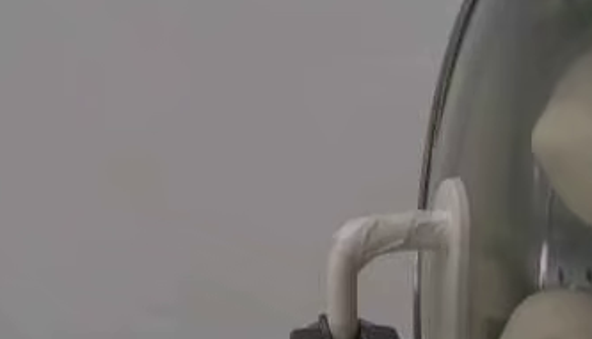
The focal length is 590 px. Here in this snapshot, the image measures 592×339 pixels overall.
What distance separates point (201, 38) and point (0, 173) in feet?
0.61

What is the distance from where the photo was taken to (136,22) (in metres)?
0.47

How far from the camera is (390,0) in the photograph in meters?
0.48

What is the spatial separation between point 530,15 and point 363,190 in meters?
0.25

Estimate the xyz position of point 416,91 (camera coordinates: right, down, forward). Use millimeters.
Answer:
(99, -63, 480)

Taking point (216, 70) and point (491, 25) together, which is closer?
point (491, 25)

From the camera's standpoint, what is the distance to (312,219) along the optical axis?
0.47 m

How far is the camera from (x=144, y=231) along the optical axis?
454 mm

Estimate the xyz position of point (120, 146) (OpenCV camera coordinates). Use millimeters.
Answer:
(-136, -17, 457)

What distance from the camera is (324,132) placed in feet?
1.55

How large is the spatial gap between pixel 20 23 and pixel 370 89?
0.910 ft

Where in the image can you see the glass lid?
[491,135]

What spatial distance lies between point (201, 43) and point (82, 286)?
21.0cm

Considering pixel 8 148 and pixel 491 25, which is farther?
pixel 8 148

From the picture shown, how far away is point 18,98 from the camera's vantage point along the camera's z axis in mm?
453

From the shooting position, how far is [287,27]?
476 millimetres

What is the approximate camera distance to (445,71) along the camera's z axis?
26.4cm
